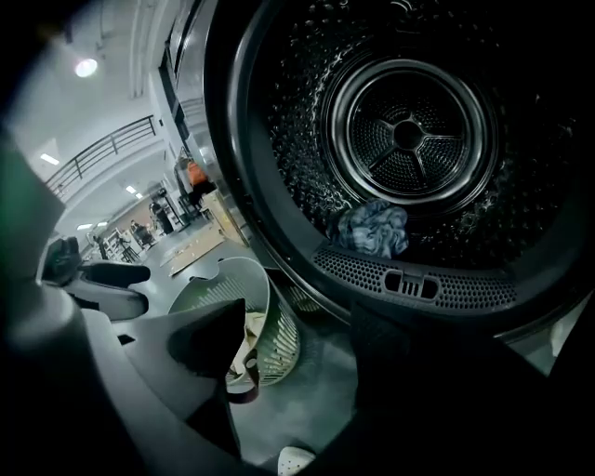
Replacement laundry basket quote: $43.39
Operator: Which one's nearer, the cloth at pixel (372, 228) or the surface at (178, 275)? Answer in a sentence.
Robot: The cloth at pixel (372, 228) is the nearer one.
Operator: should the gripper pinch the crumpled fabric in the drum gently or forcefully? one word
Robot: Gently
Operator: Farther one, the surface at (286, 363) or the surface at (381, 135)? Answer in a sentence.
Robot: That would be the surface at (381, 135).
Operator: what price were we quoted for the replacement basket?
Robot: $43.39
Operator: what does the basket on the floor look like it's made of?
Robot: Light green plastic
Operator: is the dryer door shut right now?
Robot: No, it's open.
